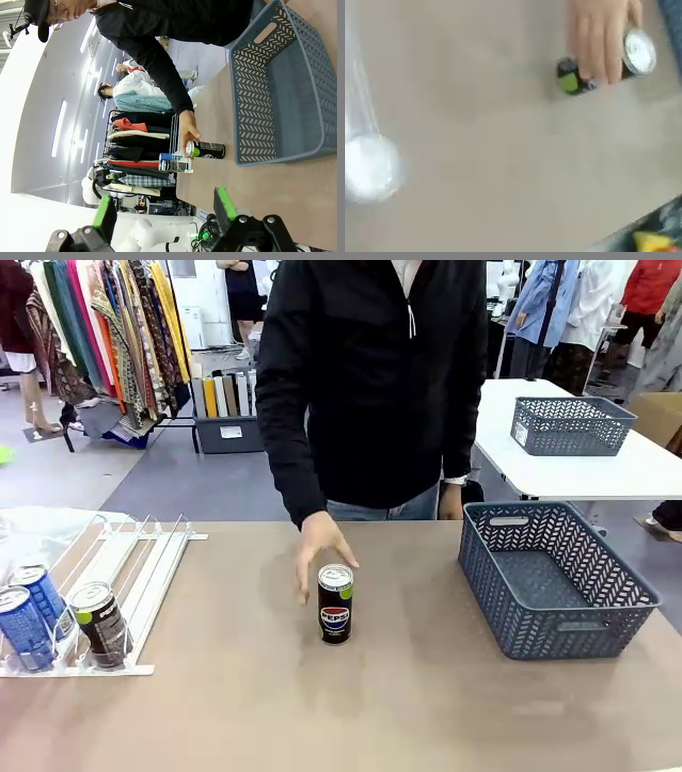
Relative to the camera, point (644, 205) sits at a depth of 70.1 cm.
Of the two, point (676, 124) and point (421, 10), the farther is point (676, 124).
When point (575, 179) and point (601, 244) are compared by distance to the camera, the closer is point (575, 179).
